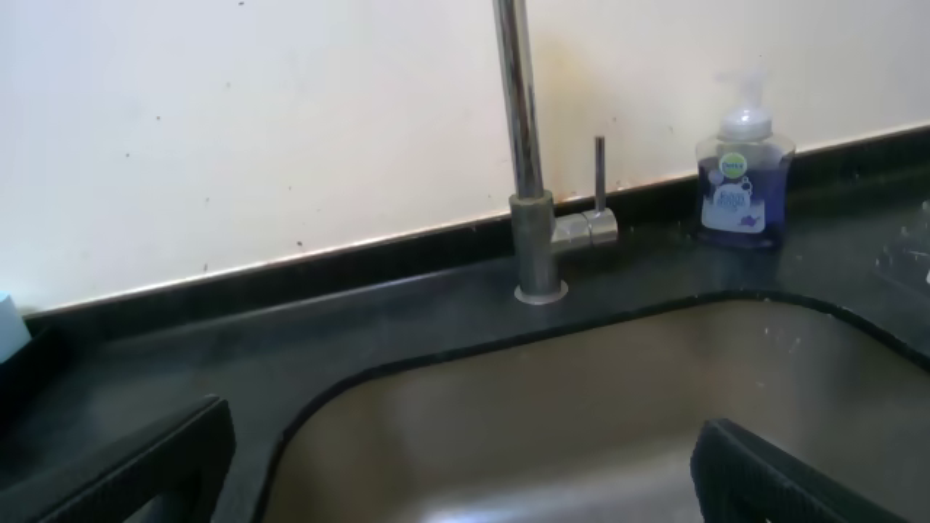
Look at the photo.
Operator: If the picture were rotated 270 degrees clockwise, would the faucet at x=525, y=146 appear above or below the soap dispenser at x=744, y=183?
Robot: below
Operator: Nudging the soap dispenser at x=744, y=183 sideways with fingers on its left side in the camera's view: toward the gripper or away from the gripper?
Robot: away from the gripper
